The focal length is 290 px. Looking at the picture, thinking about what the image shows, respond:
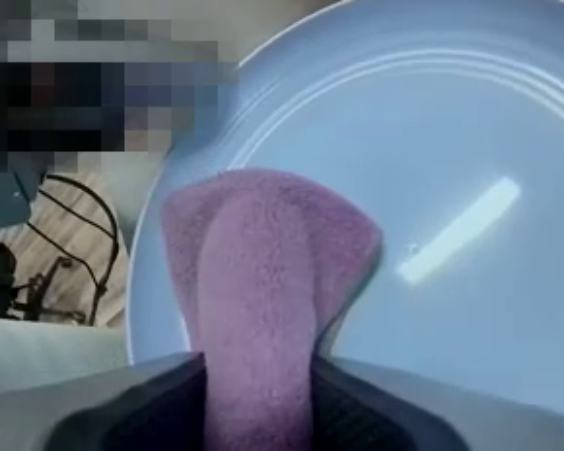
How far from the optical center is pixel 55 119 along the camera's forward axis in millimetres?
111

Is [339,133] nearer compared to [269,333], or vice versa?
[269,333]

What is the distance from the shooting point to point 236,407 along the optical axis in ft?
0.266

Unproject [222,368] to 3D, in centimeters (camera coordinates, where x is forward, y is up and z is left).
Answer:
(8.7, -4.5, 1.8)

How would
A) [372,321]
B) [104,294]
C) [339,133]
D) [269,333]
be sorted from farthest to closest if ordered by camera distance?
[104,294] > [339,133] > [372,321] > [269,333]

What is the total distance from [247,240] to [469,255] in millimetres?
84

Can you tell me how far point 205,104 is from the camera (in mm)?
149

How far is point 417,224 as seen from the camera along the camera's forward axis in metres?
0.116

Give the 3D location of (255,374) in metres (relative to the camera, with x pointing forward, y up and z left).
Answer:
(0.084, -0.045, 0.007)

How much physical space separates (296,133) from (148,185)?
0.119 metres

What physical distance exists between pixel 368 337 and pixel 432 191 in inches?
2.54

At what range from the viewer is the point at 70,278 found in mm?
1482

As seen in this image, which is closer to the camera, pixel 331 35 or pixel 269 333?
pixel 269 333

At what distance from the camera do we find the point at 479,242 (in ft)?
0.340

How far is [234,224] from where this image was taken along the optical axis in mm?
104

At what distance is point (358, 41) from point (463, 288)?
13.2 centimetres

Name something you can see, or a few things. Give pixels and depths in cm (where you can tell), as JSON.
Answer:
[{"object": "pale blue plate", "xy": [541, 208]}, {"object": "folded purple terry cloth", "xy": [273, 275], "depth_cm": 9.8}]

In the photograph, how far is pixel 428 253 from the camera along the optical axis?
0.111 m
